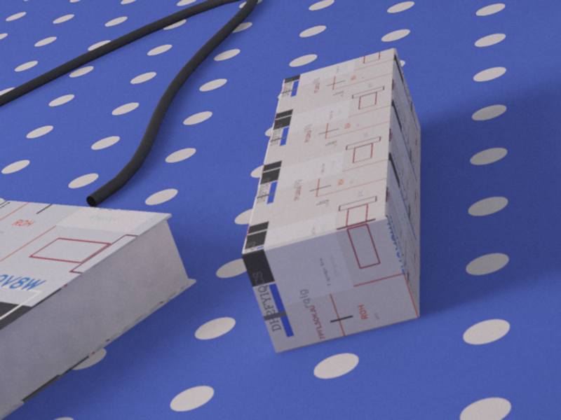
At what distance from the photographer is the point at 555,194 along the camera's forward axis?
2.014 ft

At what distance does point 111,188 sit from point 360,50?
165 mm

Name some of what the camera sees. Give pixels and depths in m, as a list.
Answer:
- box (338, 205): 0.565 m

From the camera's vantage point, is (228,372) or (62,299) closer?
(228,372)

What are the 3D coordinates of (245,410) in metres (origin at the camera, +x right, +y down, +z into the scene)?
(-0.011, 0.064, 0.536)

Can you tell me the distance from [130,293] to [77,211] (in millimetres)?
62

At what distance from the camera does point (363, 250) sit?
548mm

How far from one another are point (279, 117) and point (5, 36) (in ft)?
1.717

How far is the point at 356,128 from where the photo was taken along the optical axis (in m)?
0.630

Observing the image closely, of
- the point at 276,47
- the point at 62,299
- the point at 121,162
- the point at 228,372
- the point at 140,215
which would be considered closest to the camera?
the point at 228,372

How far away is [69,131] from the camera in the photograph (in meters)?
0.891

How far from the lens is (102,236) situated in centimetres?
63.7

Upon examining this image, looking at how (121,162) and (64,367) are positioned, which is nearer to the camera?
(64,367)

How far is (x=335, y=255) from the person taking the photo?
1.803 ft

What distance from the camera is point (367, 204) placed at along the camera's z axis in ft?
1.829

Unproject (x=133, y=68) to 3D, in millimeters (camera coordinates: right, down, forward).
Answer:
(-84, -81, 967)

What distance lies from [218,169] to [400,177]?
0.168 meters

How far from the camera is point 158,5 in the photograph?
43.01 inches
